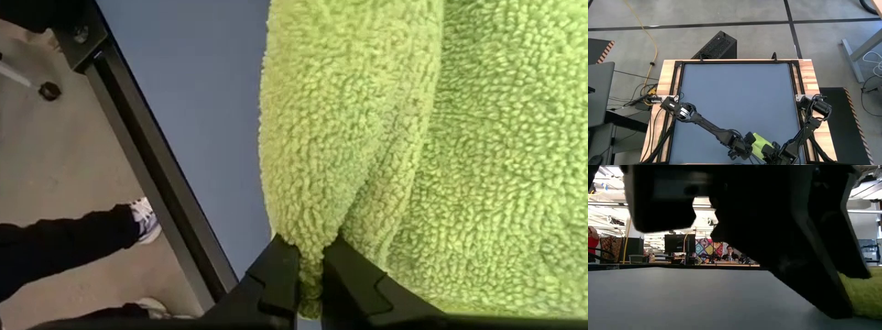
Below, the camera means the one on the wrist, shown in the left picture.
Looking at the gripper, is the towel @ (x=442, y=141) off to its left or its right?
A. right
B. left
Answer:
A. right
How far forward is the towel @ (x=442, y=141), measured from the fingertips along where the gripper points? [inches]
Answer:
0.2 in
